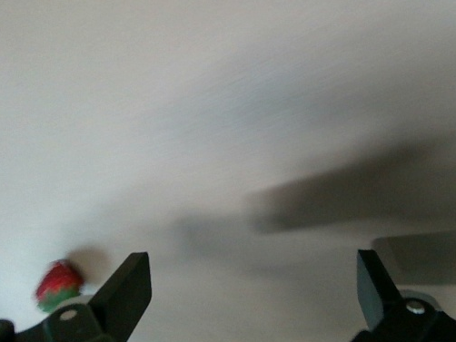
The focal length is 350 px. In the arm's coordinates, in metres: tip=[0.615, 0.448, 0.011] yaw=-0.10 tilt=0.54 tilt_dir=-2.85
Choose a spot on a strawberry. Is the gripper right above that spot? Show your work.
Strawberry: pixel (62, 283)
Going straight down, the gripper lands at: (266, 245)
Gap right in the image ≈ -0.176 m
Gap up in the image ≈ -0.087 m
Image right, in the arm's axes = (cos(yaw), sin(yaw)) = (cos(-0.10), sin(-0.10)) = (0.995, -0.100)
Image up, in the arm's axes = (-sin(yaw), cos(yaw)) = (0.100, 0.995)
Move = gap right · image right + gap up · image up = -0.176 · (0.995, -0.100) + (-0.087) · (0.100, 0.995) = (-0.184, -0.069) m
Goal = tip + move = (0.615, 0.448) + (-0.184, -0.069) = (0.431, 0.379) m
Length of the move = √((-0.184)² + (-0.069)²) = 0.197 m
Lined up (within 0.02 m)? 0.197 ≥ 0.02, so no
